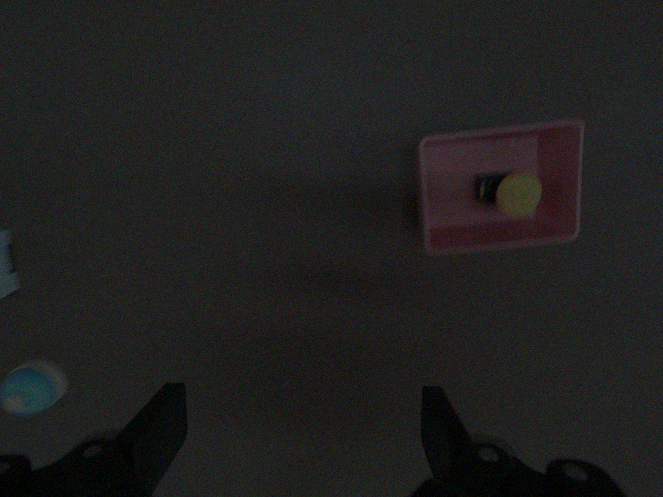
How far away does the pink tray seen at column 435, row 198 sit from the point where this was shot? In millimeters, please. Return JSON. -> {"estimate_mm": 441}
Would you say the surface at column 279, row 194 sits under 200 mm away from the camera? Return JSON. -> {"estimate": false}
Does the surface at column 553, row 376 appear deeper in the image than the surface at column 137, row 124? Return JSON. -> {"estimate": true}
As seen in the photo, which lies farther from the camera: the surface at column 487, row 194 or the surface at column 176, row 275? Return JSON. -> {"estimate": "surface at column 176, row 275"}
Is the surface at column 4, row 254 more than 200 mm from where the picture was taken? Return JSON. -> {"estimate": true}
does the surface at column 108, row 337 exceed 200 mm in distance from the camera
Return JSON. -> {"estimate": true}
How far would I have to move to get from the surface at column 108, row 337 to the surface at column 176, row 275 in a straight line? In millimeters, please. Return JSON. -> {"estimate_mm": 122}
